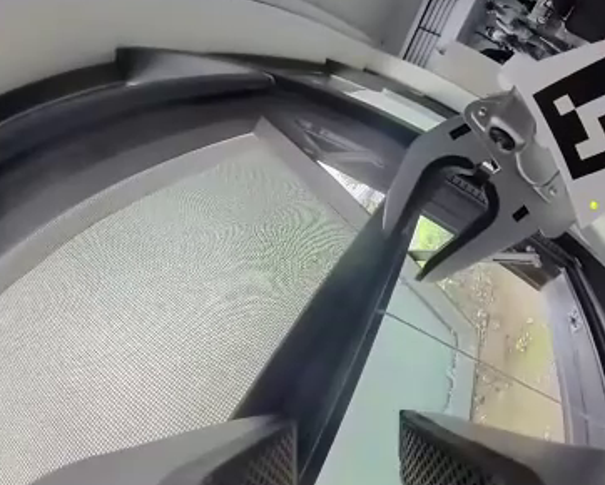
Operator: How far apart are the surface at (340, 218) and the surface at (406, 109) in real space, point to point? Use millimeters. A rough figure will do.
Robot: 1607mm
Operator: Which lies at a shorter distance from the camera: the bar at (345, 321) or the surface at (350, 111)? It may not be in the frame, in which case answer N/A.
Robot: The bar at (345, 321)
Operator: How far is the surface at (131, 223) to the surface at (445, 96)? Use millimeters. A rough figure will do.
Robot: 3107mm
